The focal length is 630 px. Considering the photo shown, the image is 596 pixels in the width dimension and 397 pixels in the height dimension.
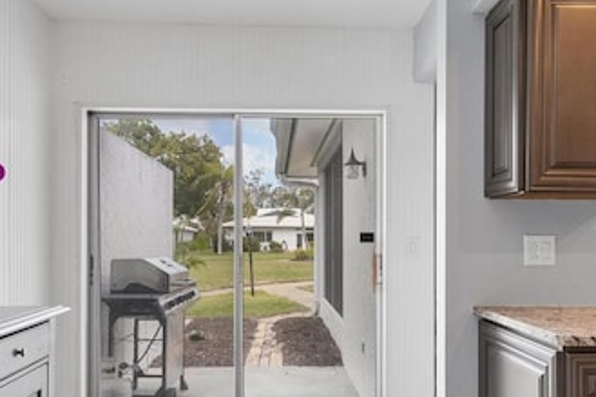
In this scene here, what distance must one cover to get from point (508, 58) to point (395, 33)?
151 cm

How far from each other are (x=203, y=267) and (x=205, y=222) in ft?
0.93

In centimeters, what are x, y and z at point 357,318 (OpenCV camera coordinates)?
(39, 78, 401)

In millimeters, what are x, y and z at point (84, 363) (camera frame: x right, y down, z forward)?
(-1294, 1001, 3758)

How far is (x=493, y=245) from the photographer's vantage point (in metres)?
2.62

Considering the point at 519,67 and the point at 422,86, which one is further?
the point at 422,86

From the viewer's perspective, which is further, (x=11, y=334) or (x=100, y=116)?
(x=100, y=116)

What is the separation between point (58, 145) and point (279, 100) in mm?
1350

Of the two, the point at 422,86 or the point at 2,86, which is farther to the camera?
the point at 422,86

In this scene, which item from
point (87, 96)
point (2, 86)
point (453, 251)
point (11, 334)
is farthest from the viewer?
point (87, 96)

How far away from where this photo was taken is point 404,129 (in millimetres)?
3857

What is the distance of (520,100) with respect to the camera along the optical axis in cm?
236

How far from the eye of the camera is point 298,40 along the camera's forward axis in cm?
387

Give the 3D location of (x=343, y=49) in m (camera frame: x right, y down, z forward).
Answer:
(0.28, -0.90, 3.88)

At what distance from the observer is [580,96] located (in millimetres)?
2328

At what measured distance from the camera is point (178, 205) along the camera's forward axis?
3.94m

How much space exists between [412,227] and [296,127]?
0.95 m

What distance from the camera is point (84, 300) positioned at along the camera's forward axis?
3.75 metres

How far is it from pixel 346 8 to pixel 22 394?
256 cm

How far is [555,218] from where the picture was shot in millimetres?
2632

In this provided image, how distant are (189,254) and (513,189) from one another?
7.18ft

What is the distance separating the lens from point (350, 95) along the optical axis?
386cm

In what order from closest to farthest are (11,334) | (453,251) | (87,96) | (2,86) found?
(11,334) < (453,251) < (2,86) < (87,96)
